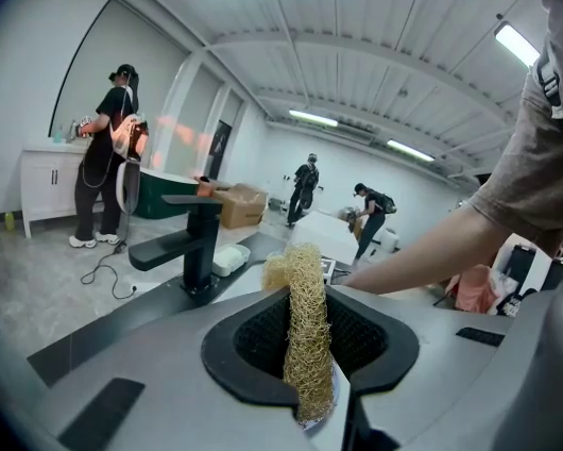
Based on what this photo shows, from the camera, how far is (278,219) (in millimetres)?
3786

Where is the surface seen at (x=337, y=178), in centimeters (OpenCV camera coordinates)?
(156.8, -133.5, 423.4)

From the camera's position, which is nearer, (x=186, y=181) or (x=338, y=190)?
(x=186, y=181)

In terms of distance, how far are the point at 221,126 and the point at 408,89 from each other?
3804 mm

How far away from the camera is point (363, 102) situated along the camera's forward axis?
2.286 metres

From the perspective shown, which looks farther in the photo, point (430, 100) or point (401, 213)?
point (401, 213)

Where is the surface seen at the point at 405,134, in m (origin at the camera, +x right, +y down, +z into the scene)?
(2.477, -1.817, 2.363)

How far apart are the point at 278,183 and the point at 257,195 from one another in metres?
2.084

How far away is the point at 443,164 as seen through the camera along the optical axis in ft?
9.388

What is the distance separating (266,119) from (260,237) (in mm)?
4780

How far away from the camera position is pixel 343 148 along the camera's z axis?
4.009 m

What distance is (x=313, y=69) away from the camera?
189.9 cm

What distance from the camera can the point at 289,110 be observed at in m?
3.266

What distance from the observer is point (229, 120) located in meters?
3.388

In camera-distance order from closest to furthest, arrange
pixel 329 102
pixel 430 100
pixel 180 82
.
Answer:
pixel 430 100 < pixel 180 82 < pixel 329 102

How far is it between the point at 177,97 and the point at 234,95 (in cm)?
167.0

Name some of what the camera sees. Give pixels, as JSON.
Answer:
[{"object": "straw-coloured mesh scrubber", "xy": [305, 320]}]

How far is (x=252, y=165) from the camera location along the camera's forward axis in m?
4.580
